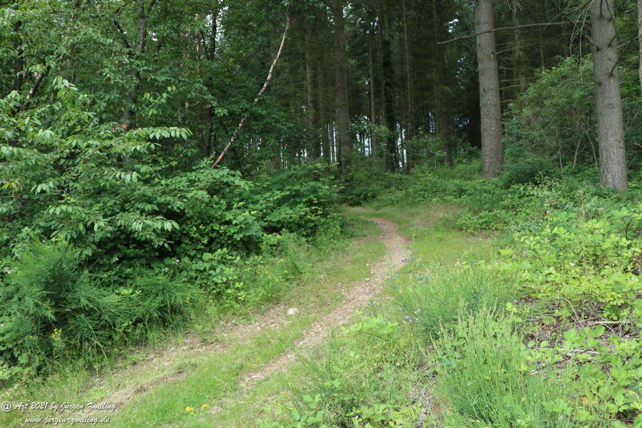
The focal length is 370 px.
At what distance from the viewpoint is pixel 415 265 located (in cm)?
633

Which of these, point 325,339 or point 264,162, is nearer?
point 325,339

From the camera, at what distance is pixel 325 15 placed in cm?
1780

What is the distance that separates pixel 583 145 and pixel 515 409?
548 inches

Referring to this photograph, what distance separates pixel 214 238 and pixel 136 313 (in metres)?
2.31

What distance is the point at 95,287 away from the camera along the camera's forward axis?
5711mm

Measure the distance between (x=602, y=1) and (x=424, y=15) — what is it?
1862cm

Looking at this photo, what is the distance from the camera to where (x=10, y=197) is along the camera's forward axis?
6535 mm

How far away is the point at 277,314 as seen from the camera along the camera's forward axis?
21.0ft

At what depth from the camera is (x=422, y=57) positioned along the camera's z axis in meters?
27.2

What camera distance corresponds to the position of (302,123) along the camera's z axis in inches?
565

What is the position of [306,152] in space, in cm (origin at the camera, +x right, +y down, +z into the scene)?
(-54, -237, 1445)

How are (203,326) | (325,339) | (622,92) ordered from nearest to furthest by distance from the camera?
(325,339) < (203,326) < (622,92)

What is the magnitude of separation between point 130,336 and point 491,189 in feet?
32.1

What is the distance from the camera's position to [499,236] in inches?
310

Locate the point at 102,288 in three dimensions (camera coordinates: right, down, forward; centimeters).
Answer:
(-347, 118, 594)

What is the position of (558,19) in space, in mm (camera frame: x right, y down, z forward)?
(12166, -9996, 19188)

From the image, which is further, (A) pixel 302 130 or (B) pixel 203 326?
(A) pixel 302 130

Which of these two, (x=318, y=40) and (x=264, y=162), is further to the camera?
(x=318, y=40)

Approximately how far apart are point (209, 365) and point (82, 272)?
2604 millimetres

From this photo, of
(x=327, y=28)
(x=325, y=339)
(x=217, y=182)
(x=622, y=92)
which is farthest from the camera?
(x=327, y=28)

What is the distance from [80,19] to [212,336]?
23.6 ft

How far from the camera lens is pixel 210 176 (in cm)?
773
